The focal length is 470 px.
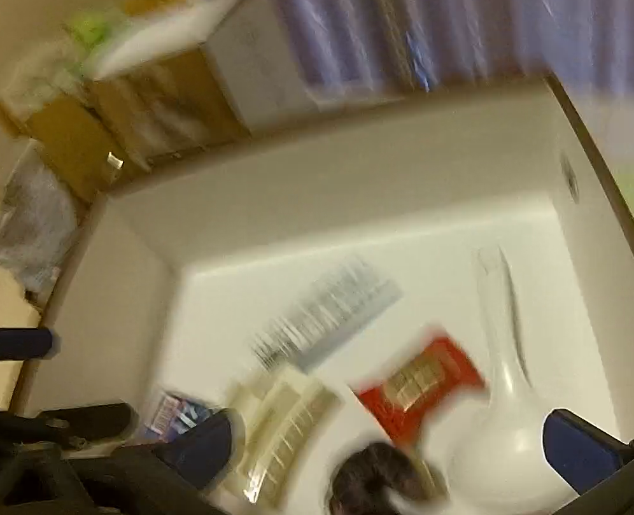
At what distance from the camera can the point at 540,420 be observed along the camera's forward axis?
22.9 centimetres

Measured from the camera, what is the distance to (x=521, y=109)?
27.0cm

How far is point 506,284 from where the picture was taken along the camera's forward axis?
0.29 metres

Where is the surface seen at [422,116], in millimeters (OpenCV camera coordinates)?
(64, -89, 285)

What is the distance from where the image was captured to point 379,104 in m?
0.28

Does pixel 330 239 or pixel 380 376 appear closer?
pixel 380 376

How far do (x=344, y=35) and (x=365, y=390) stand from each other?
1332 millimetres

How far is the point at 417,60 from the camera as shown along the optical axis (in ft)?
4.44

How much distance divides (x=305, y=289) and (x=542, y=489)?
21.7cm

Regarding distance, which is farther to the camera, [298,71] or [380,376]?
[298,71]

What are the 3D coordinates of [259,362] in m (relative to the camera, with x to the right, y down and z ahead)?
(-0.037, 0.066, 0.297)

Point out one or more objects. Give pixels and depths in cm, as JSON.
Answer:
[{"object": "white tube", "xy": [326, 317], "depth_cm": 31.4}, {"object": "red snack packet", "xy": [422, 380], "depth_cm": 24.9}, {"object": "white spoon", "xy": [505, 419], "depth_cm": 23.9}, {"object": "blue labelled box", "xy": [177, 416], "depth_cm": 28.9}, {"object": "purple scrunchie", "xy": [377, 482], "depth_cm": 21.5}, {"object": "cream plastic case", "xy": [282, 431], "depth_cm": 26.9}]

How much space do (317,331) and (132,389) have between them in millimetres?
158

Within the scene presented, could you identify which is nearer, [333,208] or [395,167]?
[395,167]

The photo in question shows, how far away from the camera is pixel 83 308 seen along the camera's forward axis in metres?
0.31

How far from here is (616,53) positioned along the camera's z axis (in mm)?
1045

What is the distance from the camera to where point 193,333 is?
1.227ft

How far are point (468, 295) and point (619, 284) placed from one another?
0.11m
